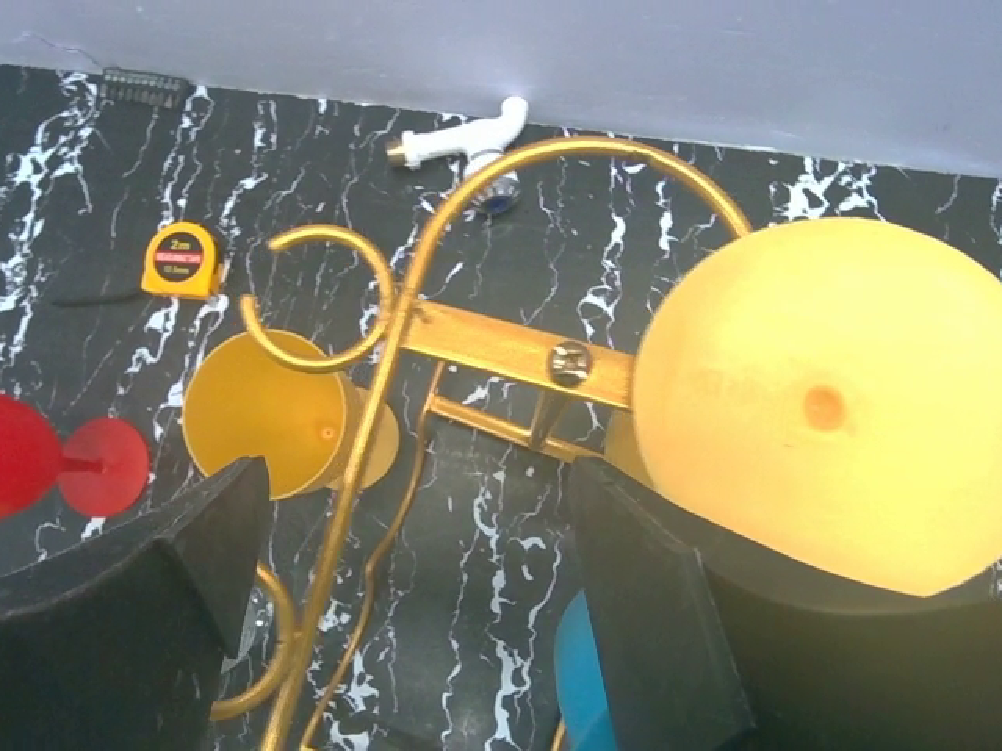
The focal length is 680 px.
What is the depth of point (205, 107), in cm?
55.1
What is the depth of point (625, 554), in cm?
10.2
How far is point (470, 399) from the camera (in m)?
0.48
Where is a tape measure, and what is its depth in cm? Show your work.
Pixel: (182, 262)
Endpoints: (180, 297), (188, 222)
Apparent span = √((188 − 180)² + (297 − 222)²) = 75 px
True span ≈ 5.8 cm
Distance = focal length × true span / apparent span = 680 × 5.8 / 75 = 52.6 cm
